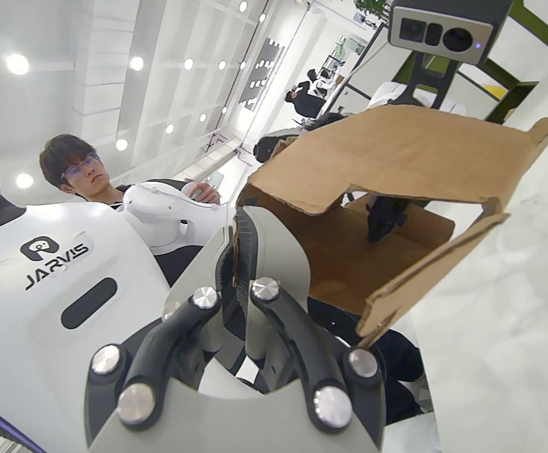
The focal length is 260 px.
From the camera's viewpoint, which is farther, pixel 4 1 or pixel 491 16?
pixel 4 1

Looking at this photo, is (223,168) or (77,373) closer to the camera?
(77,373)

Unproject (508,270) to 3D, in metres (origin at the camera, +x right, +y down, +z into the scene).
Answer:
(0.311, 0.059, 0.359)

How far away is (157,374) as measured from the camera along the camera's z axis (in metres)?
0.060

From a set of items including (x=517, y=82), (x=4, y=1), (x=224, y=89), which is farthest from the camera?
(x=224, y=89)

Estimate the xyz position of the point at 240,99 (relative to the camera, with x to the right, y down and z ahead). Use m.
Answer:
(-0.780, -2.887, 5.778)

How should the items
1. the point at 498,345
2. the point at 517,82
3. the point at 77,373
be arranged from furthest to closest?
the point at 517,82
the point at 498,345
the point at 77,373

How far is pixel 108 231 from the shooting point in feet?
1.025

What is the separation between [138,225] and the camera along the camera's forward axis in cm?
44.2

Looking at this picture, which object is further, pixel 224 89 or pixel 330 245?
pixel 224 89

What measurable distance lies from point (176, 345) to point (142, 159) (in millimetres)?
5006

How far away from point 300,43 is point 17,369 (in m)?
6.445

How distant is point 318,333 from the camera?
0.074m

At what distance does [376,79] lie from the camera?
1408mm

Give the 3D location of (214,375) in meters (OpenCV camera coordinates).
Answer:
(-0.085, 0.209, 0.361)

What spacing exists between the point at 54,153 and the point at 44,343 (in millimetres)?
827

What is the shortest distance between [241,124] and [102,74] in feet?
11.036

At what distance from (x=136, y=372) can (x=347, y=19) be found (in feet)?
20.983

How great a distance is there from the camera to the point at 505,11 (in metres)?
0.146

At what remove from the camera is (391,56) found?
1.356 m

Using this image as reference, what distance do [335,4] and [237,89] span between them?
2.471 meters

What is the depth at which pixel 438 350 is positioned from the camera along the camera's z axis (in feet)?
1.302

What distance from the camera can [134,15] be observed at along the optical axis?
9.148 ft
